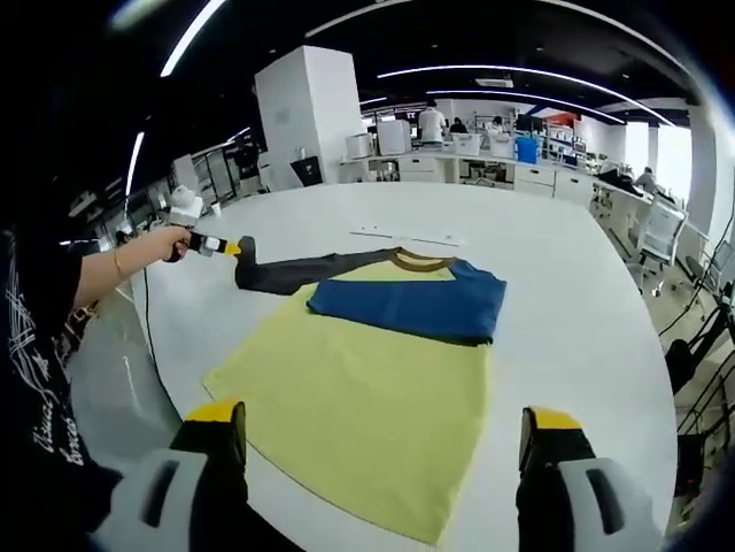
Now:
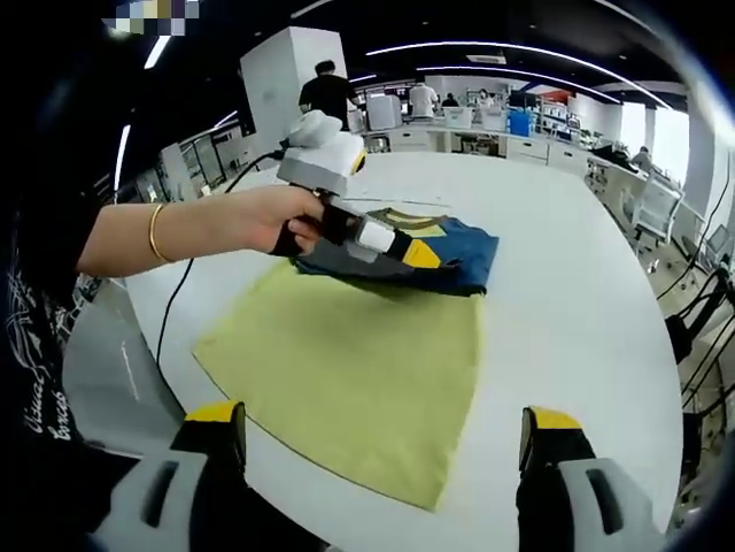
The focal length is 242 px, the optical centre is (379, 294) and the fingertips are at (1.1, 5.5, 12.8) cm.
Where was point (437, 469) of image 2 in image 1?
[440, 507]
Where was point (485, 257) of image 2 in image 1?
[493, 304]
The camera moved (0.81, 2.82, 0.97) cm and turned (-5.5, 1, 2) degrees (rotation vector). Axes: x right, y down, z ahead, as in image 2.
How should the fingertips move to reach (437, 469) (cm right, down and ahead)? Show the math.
Same point in image 1: (440, 507)
Lens distortion: too large to triangulate
Depth ≈ 15.2 cm
Right of the camera ≈ 4.7 cm
Down from the camera ≈ 13.9 cm
Offset = (right, down, depth) - fingertips = (4.7, 13.9, 15.2) - (1.1, 5.5, 12.8) = (3.6, 8.4, 2.4) cm
Between the fingers? no
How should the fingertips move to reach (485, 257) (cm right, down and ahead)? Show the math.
Same point in image 1: (493, 304)
Lens distortion: too large to triangulate
Depth ≈ 32.4 cm
Right of the camera ≈ 15.3 cm
Down from the camera ≈ -5.4 cm
Offset = (right, down, depth) - fingertips = (15.3, -5.4, 32.4) - (1.1, 5.5, 12.8) = (14.2, -10.9, 19.6) cm
Between the fingers? no
